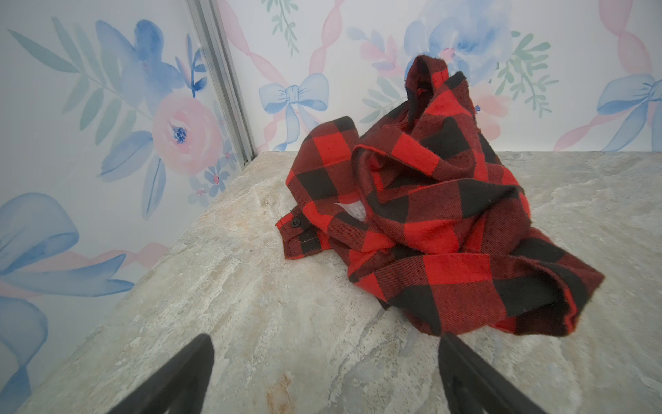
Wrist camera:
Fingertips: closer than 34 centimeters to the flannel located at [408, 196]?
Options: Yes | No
Yes

